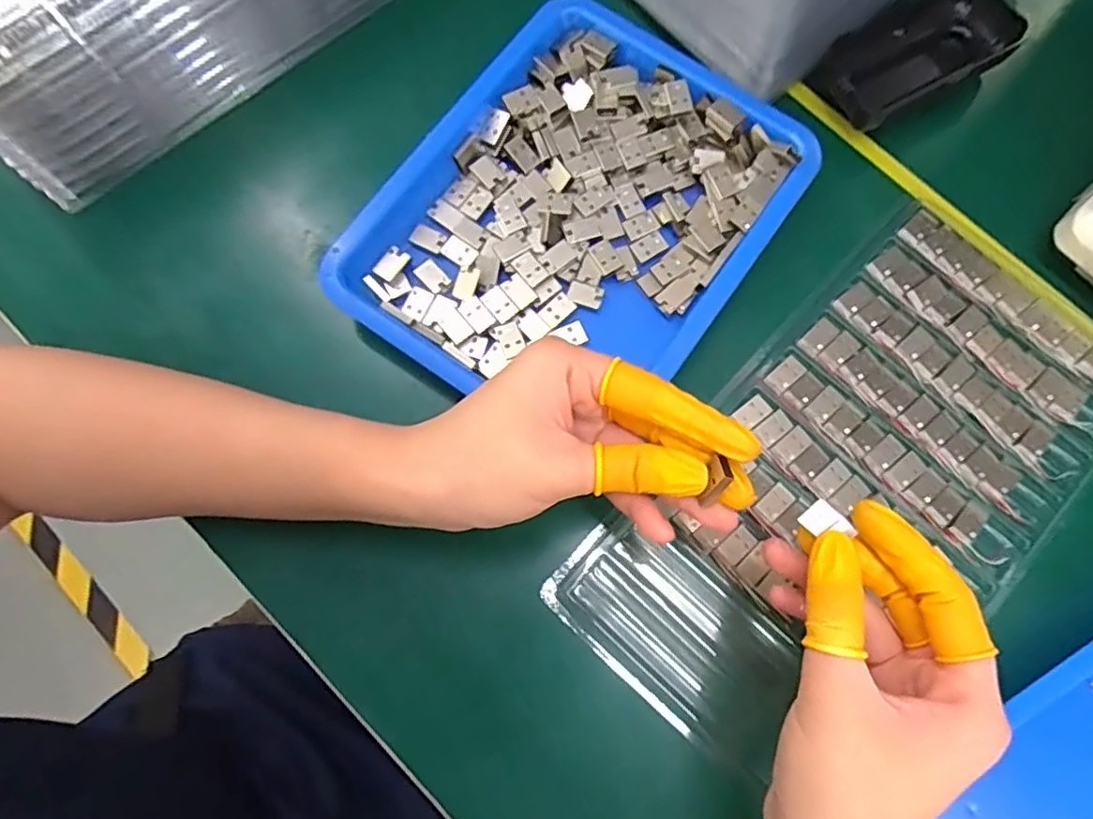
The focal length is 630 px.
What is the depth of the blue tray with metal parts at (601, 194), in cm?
32.4
